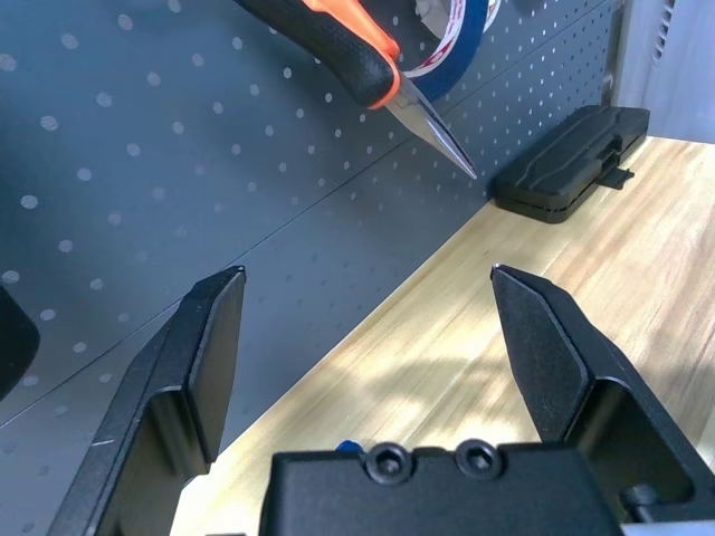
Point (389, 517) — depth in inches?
2.1 inches
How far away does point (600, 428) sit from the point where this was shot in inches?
3.3 inches
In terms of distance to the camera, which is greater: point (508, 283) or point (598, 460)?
point (508, 283)
